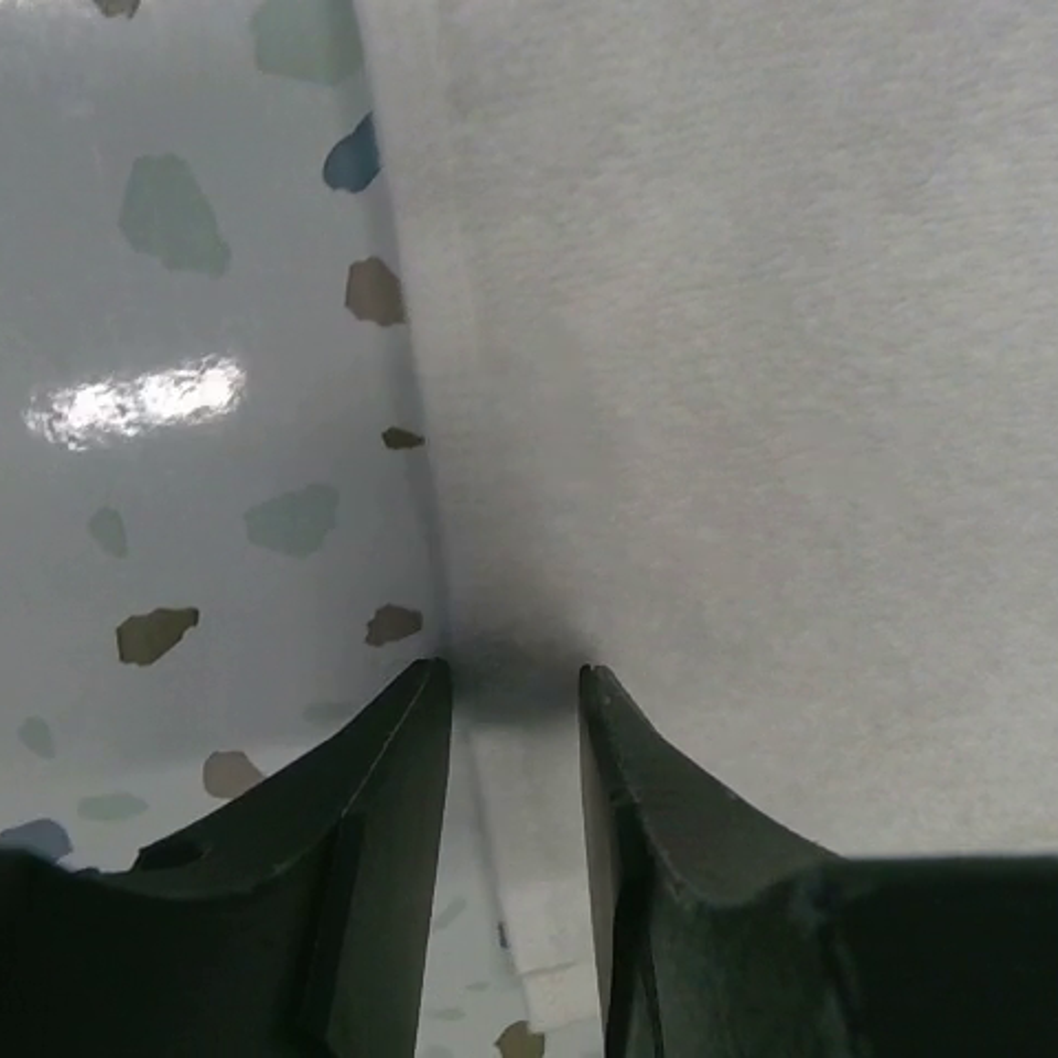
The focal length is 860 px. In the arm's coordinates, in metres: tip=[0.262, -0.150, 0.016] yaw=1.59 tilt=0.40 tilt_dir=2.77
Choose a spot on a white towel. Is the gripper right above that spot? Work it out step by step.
White towel: at (832, 314)
Where the gripper would land: (507, 657)
Error right in the picture ≈ 0.051 m
Error up in the picture ≈ 0.059 m
Picture right, in the arm's axes = (cos(yaw), sin(yaw)) = (cos(1.59), sin(1.59)) = (-0.019, 1.000)
Picture up, in the arm's axes = (-sin(yaw), cos(yaw)) = (-1.000, -0.019)
Move = error right × picture right + error up × picture up = 0.051 × (-0.019, 1.000) + 0.059 × (-1.000, -0.019) = (-0.060, 0.050) m
Goal = tip + move = (0.262, -0.150) + (-0.060, 0.050) = (0.202, -0.100) m
Distance to move = √((-0.060)² + 0.050²) = 0.078 m
Lined up (within 0.02 m)? 0.078 ≥ 0.02, so no
